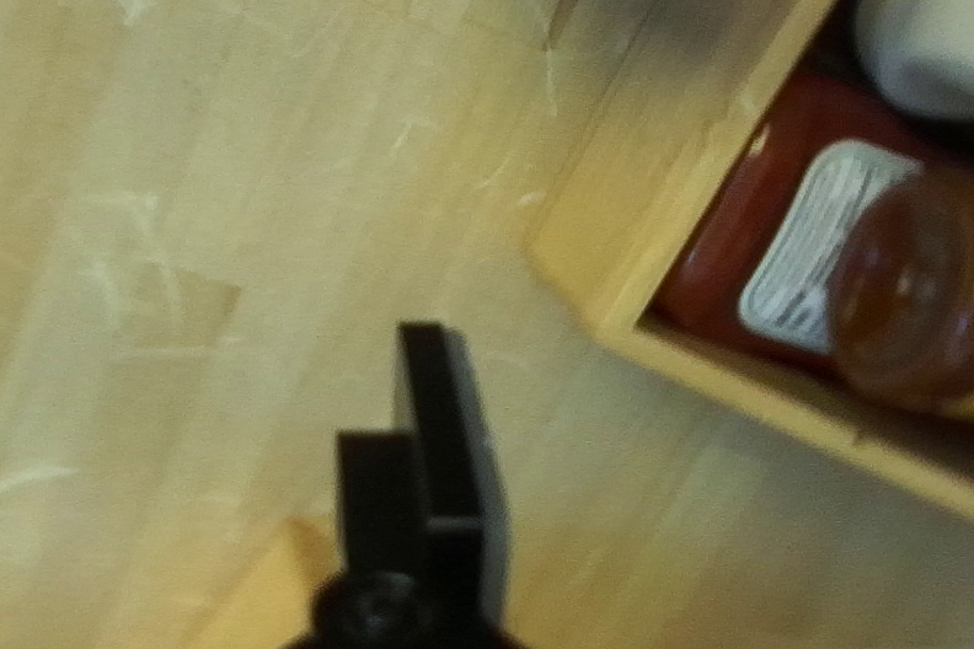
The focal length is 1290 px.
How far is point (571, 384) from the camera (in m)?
0.411
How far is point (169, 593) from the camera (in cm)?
42.2
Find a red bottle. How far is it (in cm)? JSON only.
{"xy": [833, 151], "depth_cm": 32.2}
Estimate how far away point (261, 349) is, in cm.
38.7
